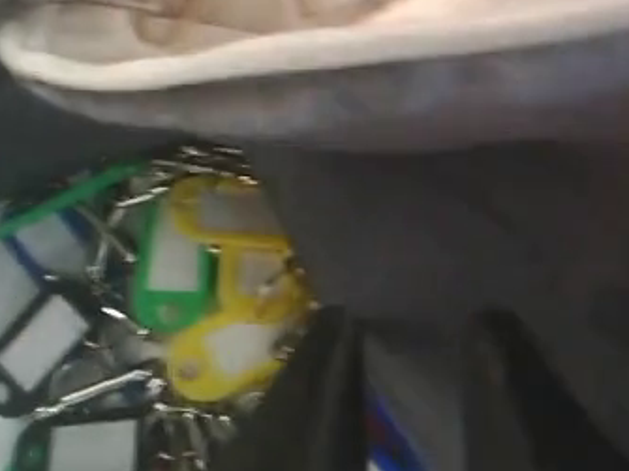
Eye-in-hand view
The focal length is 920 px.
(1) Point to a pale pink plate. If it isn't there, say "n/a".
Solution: n/a
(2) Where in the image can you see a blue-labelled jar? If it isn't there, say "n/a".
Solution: n/a
